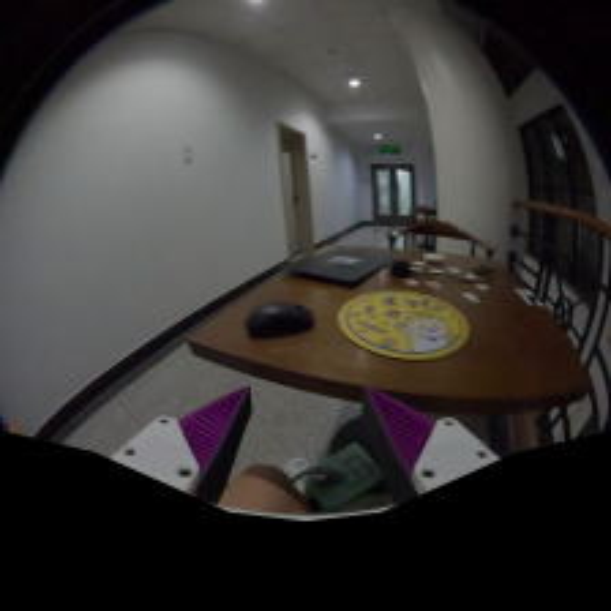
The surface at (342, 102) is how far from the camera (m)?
3.664

